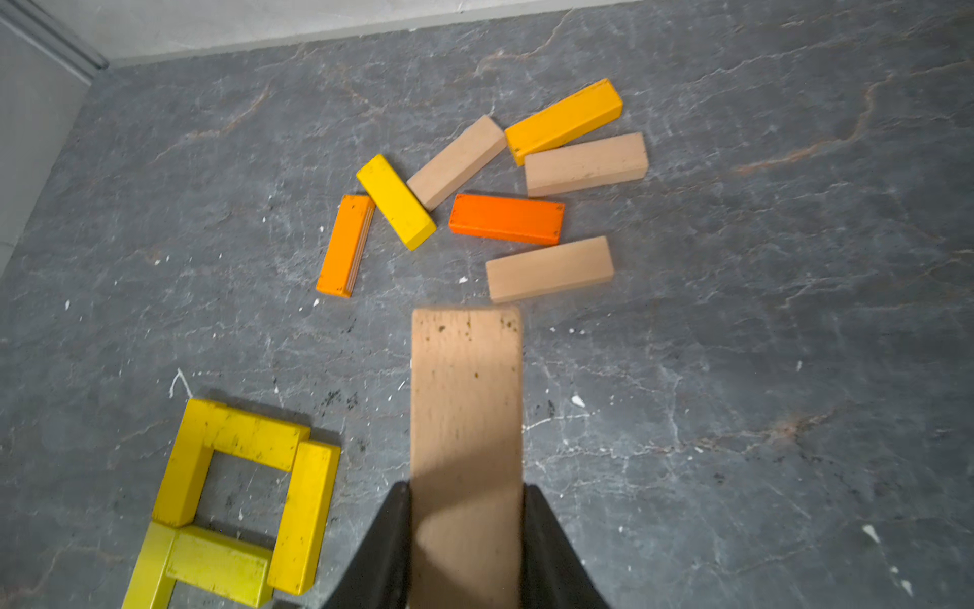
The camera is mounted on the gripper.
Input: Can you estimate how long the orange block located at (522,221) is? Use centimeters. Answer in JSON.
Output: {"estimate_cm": 8.8}
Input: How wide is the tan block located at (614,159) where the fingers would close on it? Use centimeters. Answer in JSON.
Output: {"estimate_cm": 3.4}
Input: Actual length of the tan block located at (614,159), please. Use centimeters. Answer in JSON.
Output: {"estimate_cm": 9.1}
